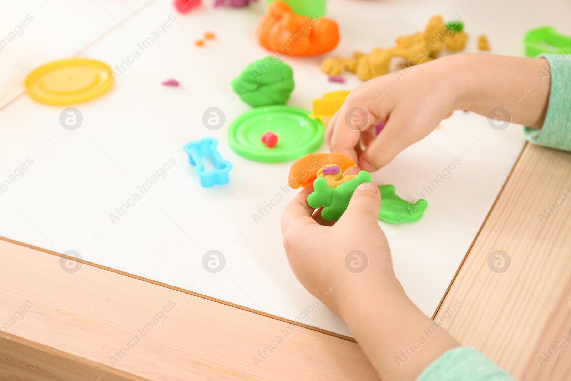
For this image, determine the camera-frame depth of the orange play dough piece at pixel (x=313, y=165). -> The depth is 47.6 centimeters.
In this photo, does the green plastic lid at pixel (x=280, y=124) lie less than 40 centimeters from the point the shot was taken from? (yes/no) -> no
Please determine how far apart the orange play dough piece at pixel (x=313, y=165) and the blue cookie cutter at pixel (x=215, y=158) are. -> Just about 9.7 centimeters.
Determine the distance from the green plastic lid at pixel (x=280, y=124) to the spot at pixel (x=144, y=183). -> About 11.8 centimeters.
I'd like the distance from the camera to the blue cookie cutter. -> Close to 54.5 centimeters.
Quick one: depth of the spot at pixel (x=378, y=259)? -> 43.1 centimeters or so.
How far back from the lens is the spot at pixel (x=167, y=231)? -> I'd say 49.8 centimeters.
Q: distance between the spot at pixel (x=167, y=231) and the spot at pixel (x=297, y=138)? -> Around 13.1 centimeters, point to point.
